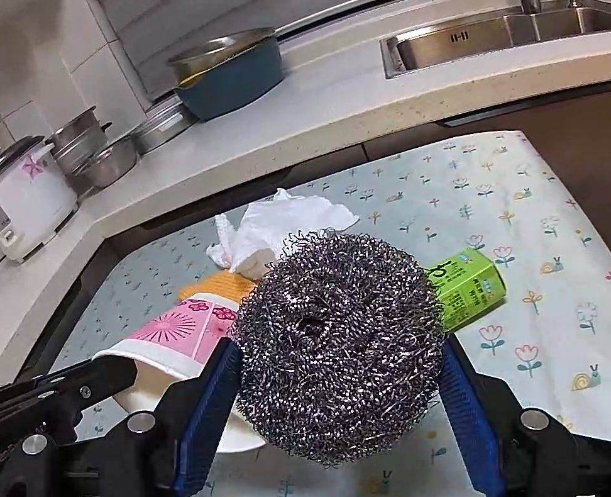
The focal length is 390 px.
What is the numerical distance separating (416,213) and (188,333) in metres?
0.261

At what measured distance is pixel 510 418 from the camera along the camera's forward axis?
0.069m

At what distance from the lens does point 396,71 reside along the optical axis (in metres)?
0.564

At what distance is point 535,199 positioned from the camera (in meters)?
0.305

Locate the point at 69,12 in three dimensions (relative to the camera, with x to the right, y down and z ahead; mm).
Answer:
(-775, -745, 908)

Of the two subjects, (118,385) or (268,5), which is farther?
(268,5)

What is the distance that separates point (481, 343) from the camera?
0.229 meters

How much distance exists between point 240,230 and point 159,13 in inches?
37.06

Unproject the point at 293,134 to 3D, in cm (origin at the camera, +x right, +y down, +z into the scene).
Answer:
(-1.7, -15.1, 50.6)

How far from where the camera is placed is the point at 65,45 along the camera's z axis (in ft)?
3.216

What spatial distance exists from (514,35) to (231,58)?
2.183 ft

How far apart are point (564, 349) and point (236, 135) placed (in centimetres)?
57.8

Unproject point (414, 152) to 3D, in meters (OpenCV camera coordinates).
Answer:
(0.137, -0.122, 0.470)

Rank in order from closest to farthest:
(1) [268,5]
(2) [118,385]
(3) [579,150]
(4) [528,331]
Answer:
(2) [118,385]
(4) [528,331]
(3) [579,150]
(1) [268,5]

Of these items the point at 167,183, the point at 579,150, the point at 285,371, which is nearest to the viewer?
the point at 285,371

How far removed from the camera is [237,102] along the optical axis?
0.817 meters

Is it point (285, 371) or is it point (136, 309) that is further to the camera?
point (136, 309)

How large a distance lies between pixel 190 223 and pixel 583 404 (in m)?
0.585

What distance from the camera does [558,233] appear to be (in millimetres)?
263

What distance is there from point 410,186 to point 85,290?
55.2 centimetres

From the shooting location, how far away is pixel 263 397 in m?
0.101

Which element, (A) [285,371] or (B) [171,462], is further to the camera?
(A) [285,371]

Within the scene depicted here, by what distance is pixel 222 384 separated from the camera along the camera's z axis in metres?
0.098
